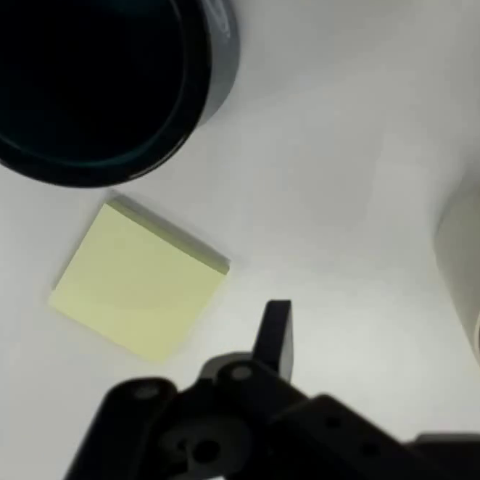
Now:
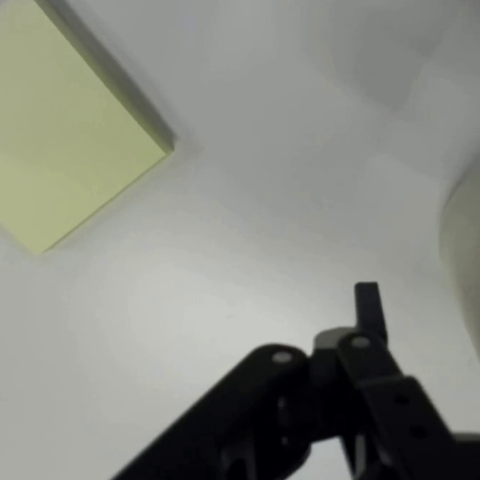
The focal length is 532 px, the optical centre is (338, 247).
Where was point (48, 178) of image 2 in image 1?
[155, 314]
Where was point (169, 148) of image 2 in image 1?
[226, 269]
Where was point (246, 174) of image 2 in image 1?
[283, 268]
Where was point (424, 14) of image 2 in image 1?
[368, 130]
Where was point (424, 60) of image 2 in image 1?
[379, 159]
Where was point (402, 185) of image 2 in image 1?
[393, 242]
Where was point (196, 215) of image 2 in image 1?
[257, 305]
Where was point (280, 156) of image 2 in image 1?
[302, 250]
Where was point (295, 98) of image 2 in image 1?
[300, 210]
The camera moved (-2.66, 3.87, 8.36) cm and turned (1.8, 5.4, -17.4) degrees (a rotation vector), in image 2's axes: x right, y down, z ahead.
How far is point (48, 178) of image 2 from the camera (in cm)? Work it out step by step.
Match in image 1: (155, 314)
Lens distortion: small
With the camera's turn undone = (155, 314) rotated by (-1.8, -5.4, 17.4) degrees = (82, 266)
Disparity in y = 266 - 178 = 88 px
Pixels from centre = 266 - 247 = 19 px
Depth = (focal length × move down - pixels from centre × move ahead) / disparity = (532 × 3.87 - 19 × 8.36) / 88 = (2058.84 - 158.84) / 88 = 1900 / 88 = 21.6 cm
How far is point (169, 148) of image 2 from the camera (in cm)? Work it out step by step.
Match in image 1: (226, 269)
Lens distortion: small
With the camera's turn undone = (226, 269) rotated by (-1.8, -5.4, 17.4) degrees = (169, 243)
Disparity in y = 243 - 148 = 95 px
Pixels from centre = 243 - 247 = -4 px
Depth = (focal length × move down - pixels from centre × move ahead) / disparity = (532 × 3.87 - (-4) × 8.36) / 95 = (2058.84 - (-33.44)) / 95 = 2092.28 / 95 = 22.0 cm
